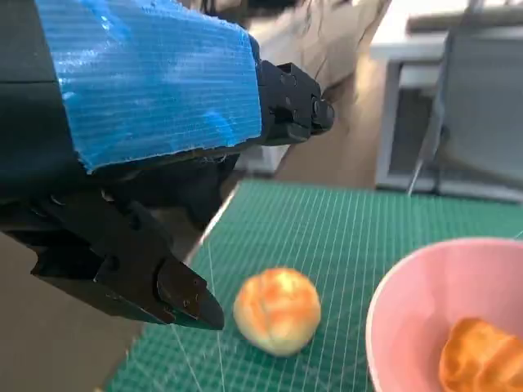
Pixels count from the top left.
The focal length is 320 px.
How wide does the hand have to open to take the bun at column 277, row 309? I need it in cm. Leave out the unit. 7.5
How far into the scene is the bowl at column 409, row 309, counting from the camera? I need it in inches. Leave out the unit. 9.5
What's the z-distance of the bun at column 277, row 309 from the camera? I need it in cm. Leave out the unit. 27.0
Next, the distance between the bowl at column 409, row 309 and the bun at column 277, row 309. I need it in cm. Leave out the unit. 10.3
